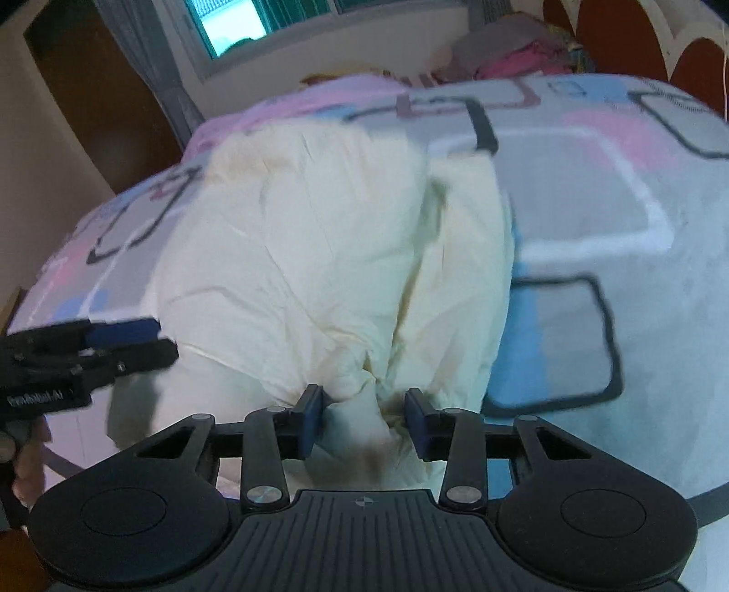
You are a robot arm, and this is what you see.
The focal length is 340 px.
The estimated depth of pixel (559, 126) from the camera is 0.364 metres.
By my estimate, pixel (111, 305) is 0.409 metres from the camera.
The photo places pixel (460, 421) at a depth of 0.091 metres.
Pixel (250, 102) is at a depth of 1.691 metres.
